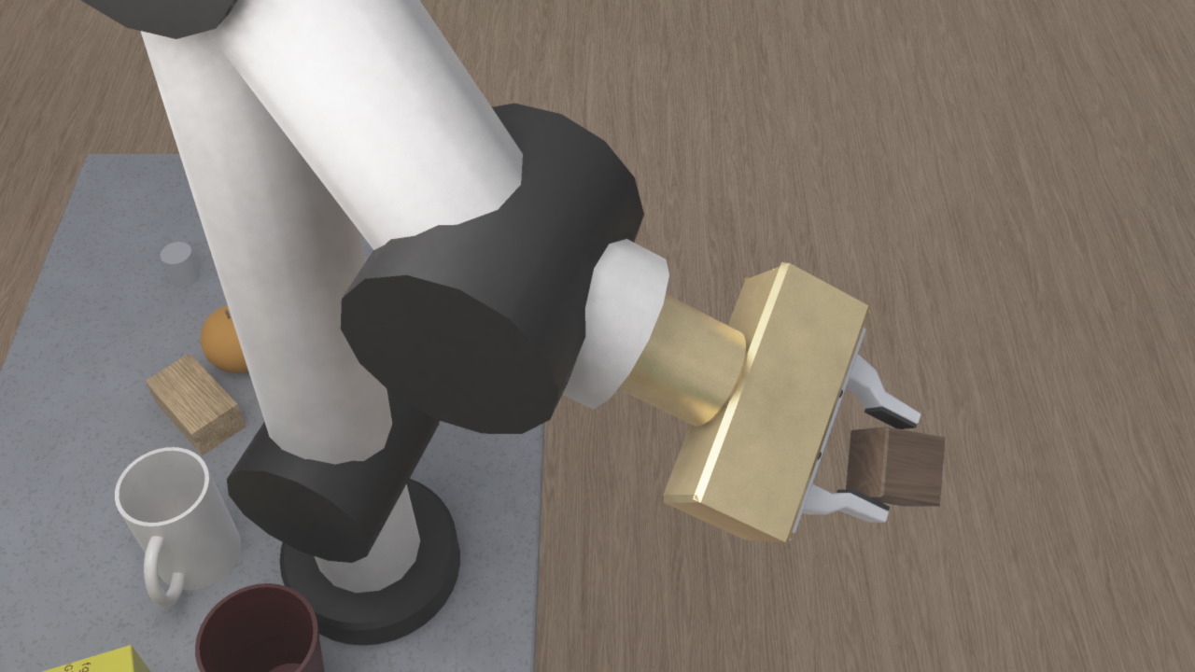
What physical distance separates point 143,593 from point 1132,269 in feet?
6.262

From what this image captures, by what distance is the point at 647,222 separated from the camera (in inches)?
91.62

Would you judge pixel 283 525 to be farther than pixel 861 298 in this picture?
No

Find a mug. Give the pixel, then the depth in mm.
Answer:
[186, 538], 905 mm

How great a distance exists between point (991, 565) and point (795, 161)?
93.9 cm

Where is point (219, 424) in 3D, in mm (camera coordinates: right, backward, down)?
(-328, -1034, 77)

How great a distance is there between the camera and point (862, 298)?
220.2 cm

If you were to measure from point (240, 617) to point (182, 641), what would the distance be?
10.7cm

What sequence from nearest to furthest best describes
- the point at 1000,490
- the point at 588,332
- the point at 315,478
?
the point at 588,332, the point at 315,478, the point at 1000,490

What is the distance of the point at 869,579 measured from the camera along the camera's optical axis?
6.049ft

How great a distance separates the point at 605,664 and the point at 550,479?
332mm

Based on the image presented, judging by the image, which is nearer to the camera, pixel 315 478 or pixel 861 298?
pixel 315 478

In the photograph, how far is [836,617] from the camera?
5.919 ft

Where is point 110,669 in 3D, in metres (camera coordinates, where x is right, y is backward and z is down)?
(-0.335, -0.821, 0.230)

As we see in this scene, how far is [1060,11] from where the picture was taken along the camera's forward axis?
9.000ft

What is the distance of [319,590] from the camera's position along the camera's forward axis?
3.027ft

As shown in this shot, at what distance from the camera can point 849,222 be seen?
2324 mm

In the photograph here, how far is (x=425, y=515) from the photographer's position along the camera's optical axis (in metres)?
0.964
